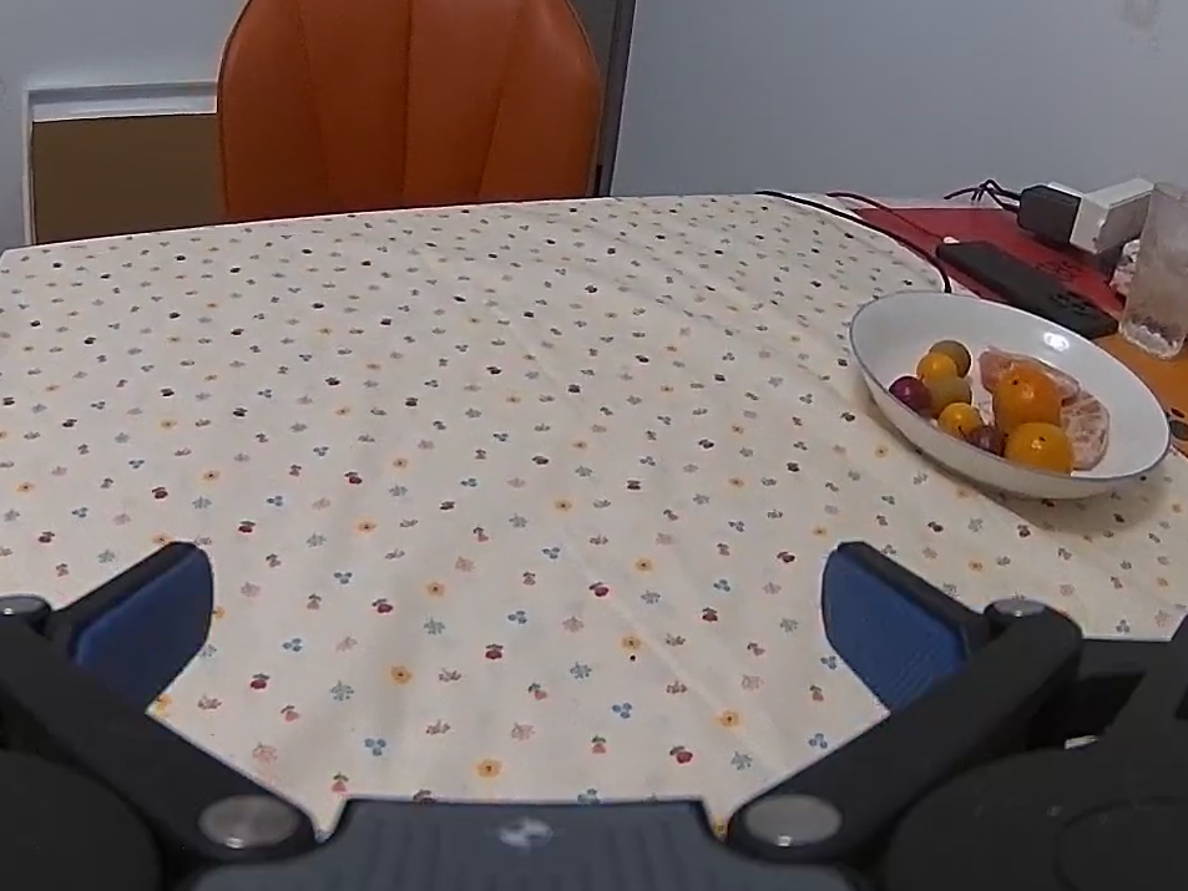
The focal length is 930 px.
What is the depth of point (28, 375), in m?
0.45
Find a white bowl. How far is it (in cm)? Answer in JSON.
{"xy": [894, 329], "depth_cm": 53.5}
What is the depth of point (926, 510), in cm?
41.9
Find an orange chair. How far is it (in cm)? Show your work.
Pixel: (408, 82)
Endpoints: (216, 87), (595, 60)
Size in pixels = sqrt((595 - 216)^2 + (87 - 60)^2) = 380 px
Actual size ≈ 46.0 cm
Depth = focal length * actual size / size in pixels = 930 * 46.0 / 380 = 112.6 cm
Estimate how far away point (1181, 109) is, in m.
0.87
